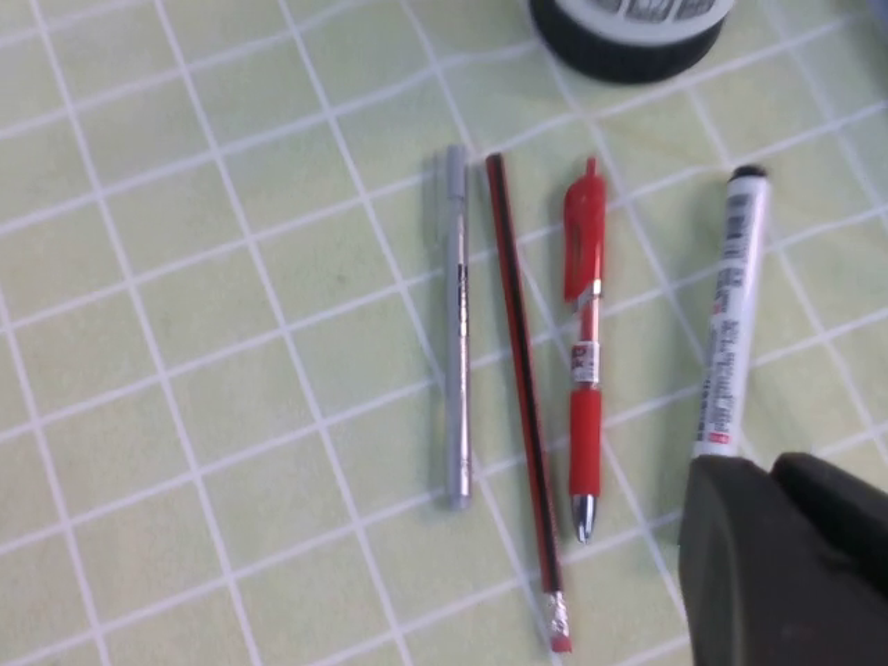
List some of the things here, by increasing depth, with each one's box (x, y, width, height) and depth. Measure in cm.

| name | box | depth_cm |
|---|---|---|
| black and red pencil | [486, 154, 86, 498] | 29.3 |
| white marker | [694, 165, 76, 291] | 30.4 |
| silver pen | [445, 146, 27, 363] | 31.4 |
| black cylindrical container | [530, 0, 205, 83] | 31.9 |
| red pen | [565, 160, 41, 384] | 32.3 |

